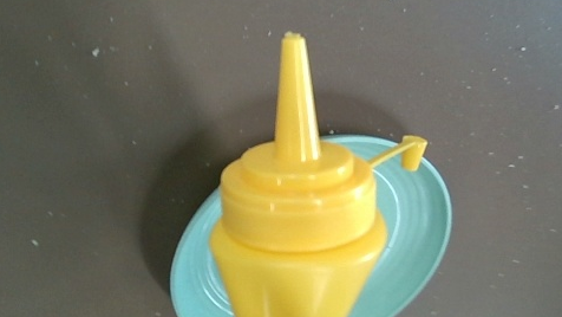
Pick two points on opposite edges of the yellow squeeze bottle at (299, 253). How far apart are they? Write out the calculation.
Actual span ≈ 3.7 cm
Opposite edges: (219, 222), (365, 278)
Apparent span = √((365 - 219)² + (278 - 222)²) = 156 px
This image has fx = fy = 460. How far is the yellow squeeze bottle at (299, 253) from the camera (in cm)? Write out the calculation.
Distance = focal length × actual span / apparent span = 460 × 3.7 / 156 = 10.9 cm
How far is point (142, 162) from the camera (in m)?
0.25
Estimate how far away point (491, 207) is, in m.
0.39
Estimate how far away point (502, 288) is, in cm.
46.8
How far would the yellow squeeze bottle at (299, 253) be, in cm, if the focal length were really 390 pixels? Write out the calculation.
Distance = focal length × actual span / apparent span = 390 × 3.7 / 156 = 9.2 cm
